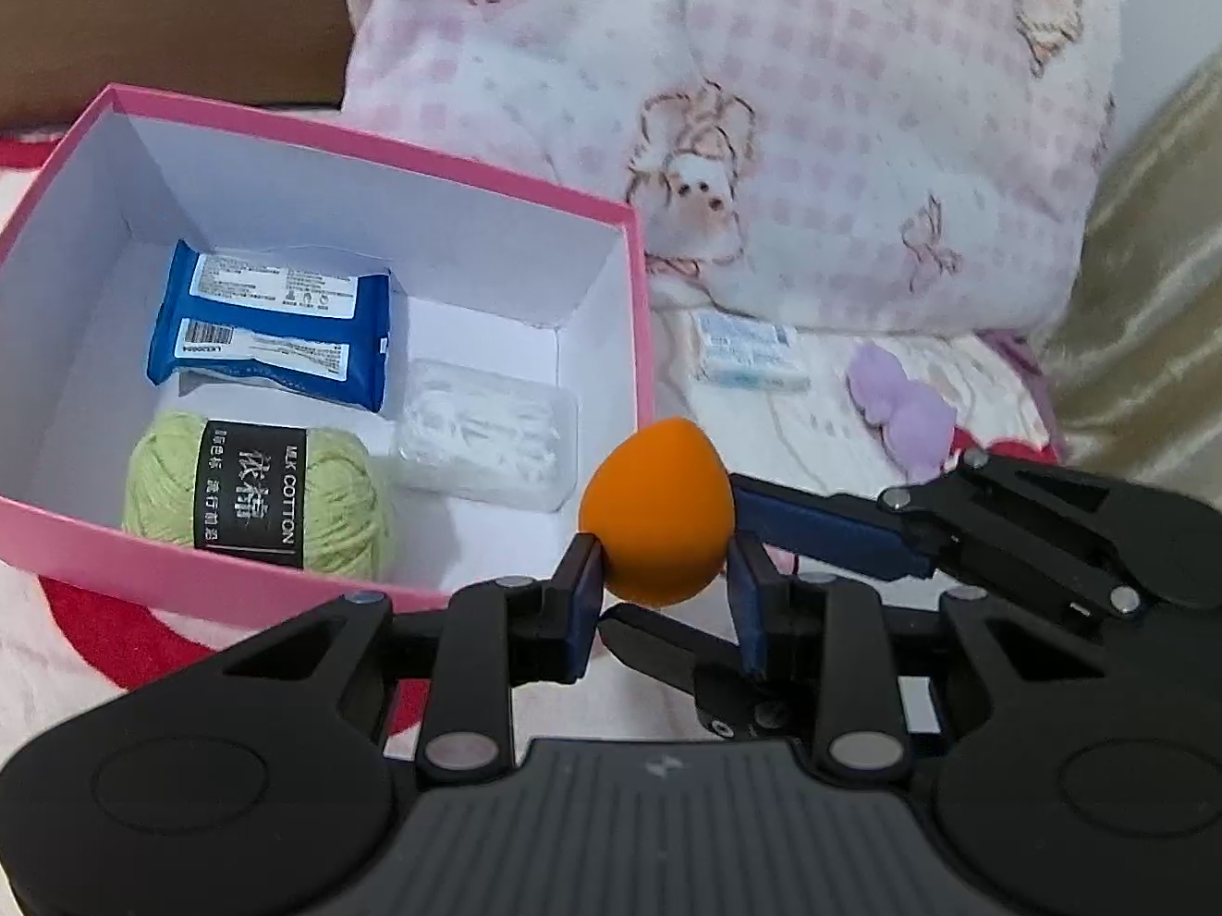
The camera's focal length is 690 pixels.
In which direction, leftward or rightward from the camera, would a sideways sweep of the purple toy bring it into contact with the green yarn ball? leftward
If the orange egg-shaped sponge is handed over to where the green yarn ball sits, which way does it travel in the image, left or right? left
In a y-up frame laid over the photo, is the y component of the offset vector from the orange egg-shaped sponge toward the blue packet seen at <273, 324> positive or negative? positive
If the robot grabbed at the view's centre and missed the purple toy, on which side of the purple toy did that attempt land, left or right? left
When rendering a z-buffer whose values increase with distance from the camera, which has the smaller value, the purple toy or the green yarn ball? the green yarn ball
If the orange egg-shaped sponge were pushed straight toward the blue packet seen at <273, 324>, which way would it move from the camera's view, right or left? left
